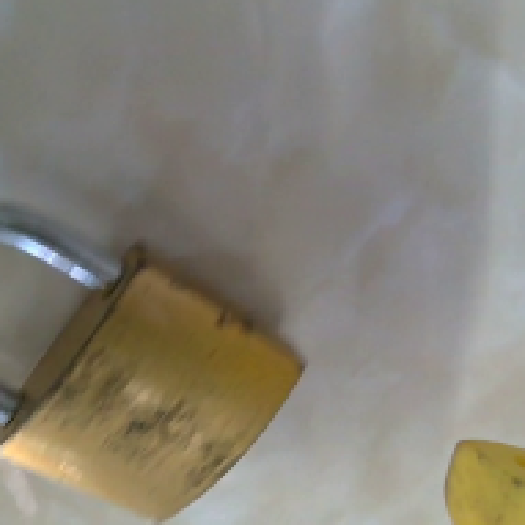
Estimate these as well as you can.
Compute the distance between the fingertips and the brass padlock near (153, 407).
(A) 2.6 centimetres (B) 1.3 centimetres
(B)
